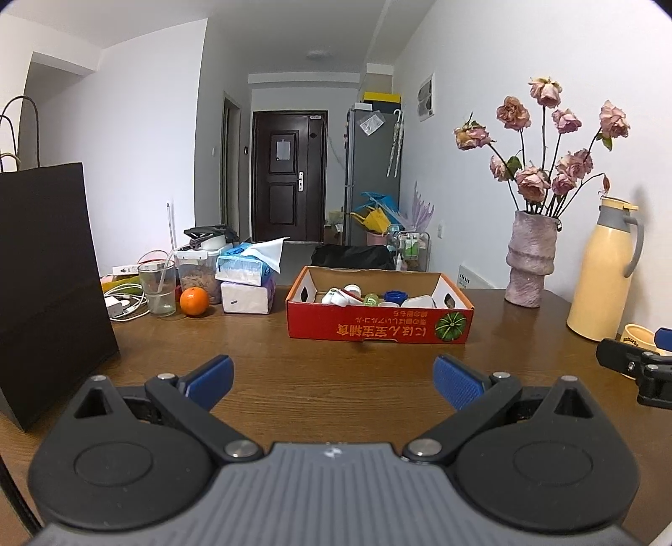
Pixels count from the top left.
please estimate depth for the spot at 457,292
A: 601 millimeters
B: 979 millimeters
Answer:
A
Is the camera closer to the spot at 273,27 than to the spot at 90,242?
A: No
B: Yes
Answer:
A
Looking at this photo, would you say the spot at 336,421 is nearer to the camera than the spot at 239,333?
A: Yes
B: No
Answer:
A
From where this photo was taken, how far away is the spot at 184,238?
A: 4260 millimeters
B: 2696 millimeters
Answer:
B
